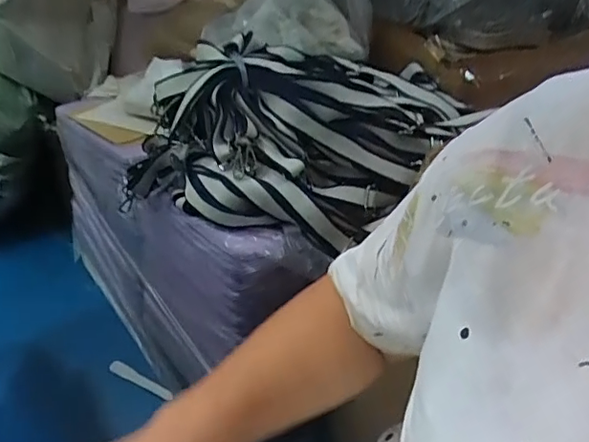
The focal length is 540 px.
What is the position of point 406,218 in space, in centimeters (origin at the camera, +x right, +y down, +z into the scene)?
(7.3, -0.2, 34.7)

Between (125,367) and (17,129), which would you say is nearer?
(125,367)

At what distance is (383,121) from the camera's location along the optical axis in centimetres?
89.7

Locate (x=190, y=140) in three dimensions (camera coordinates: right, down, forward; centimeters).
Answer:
(-16.4, -12.7, 84.5)

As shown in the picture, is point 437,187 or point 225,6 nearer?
point 437,187

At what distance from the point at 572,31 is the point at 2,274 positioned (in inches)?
63.77

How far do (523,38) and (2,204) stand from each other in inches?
52.59

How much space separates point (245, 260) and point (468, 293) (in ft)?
1.915

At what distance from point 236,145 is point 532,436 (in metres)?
0.645

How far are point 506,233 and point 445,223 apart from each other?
3.9cm

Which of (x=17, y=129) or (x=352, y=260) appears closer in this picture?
(x=352, y=260)

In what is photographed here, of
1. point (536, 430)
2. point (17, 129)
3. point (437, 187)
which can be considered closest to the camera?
point (536, 430)

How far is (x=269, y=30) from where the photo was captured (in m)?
0.926

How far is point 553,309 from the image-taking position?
233 mm

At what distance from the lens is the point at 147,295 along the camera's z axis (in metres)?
1.188

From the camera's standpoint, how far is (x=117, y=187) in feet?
3.504

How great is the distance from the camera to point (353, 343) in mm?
435

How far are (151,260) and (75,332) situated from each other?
0.854 m

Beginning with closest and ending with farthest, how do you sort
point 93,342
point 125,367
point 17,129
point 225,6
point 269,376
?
point 269,376 → point 225,6 → point 125,367 → point 17,129 → point 93,342

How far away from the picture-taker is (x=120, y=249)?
3.777ft

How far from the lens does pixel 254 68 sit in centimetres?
84.8

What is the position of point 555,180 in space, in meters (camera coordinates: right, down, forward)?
(0.120, -0.019, 0.247)

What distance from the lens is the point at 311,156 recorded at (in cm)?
82.8
